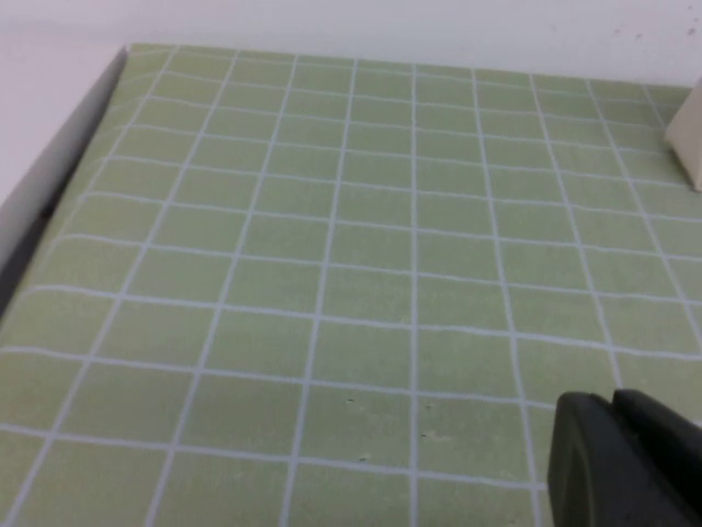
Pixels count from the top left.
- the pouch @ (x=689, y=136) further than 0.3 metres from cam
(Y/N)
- Y
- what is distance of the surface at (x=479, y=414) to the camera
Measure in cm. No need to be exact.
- 29 centimetres
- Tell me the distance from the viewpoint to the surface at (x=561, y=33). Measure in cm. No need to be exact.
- 54 centimetres
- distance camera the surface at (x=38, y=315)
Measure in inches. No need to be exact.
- 12 inches
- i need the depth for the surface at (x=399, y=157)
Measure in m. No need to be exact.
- 0.44 metres
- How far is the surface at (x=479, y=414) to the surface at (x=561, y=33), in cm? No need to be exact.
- 38 centimetres
